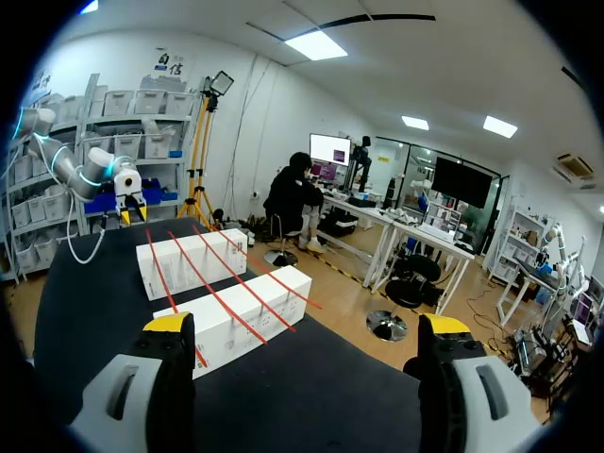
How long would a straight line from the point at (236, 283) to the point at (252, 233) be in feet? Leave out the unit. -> 6.8
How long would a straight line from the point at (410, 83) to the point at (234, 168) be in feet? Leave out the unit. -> 9.5
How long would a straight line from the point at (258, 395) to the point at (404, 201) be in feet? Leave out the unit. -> 18.7
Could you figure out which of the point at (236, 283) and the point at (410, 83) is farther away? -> point at (410, 83)
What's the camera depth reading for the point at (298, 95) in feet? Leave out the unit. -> 9.6
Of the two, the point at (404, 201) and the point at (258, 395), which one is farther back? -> point at (404, 201)
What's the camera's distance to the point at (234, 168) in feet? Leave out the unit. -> 8.6
